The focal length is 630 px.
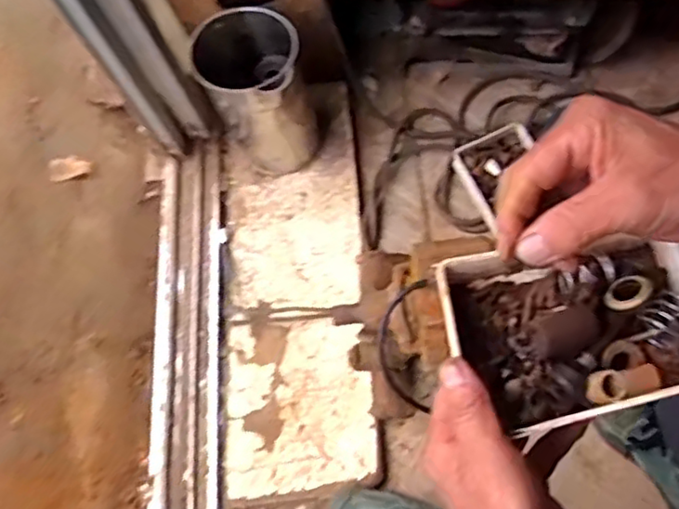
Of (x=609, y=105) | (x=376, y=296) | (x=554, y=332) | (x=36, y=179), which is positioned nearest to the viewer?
(x=609, y=105)

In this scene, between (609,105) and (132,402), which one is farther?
(132,402)

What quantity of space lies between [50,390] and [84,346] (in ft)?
0.202

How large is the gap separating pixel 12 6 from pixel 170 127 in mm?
373

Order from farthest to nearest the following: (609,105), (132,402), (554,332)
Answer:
(132,402) > (554,332) > (609,105)

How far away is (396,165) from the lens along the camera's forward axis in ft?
3.061

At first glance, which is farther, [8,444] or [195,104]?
[195,104]

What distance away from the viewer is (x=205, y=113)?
937 mm

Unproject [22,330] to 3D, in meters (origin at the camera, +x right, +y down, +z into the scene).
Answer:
(-0.381, 0.092, 0.874)

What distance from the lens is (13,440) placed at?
2.715ft

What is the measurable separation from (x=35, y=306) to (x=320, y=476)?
417 mm

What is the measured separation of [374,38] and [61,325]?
622 millimetres

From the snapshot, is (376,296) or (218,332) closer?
(376,296)

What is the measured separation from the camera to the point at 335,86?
100.9 cm

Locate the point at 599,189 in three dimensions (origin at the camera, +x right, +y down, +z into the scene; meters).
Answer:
(0.123, -0.031, 0.283)

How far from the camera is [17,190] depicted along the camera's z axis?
94.9 cm

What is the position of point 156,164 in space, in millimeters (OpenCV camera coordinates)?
(-260, -134, 996)

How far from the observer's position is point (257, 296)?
89.0 cm

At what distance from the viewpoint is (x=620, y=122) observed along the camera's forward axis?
11.23 inches

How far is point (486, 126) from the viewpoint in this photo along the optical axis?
0.959 metres

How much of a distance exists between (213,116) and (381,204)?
26.7 cm

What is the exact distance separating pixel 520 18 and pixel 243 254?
20.53 inches

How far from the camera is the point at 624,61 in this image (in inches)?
37.22
